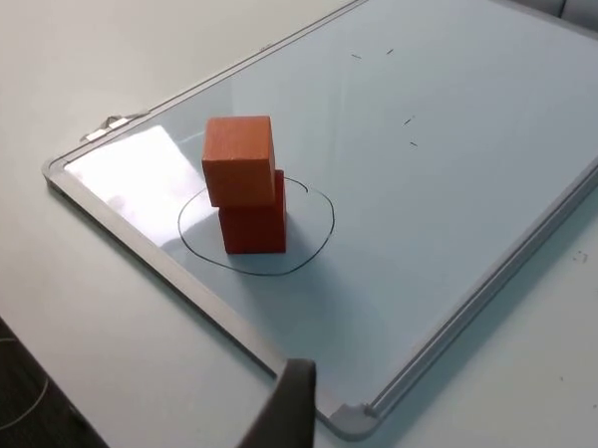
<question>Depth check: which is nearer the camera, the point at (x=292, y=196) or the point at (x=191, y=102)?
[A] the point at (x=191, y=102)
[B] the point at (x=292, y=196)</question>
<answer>[B] the point at (x=292, y=196)</answer>
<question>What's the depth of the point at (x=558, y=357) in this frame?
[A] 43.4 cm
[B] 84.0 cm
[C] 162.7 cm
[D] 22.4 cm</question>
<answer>[A] 43.4 cm</answer>
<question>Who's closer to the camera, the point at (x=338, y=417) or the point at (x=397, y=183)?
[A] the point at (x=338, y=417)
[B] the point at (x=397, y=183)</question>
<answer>[A] the point at (x=338, y=417)</answer>
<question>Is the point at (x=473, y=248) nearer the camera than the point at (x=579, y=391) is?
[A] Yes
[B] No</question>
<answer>[B] No</answer>
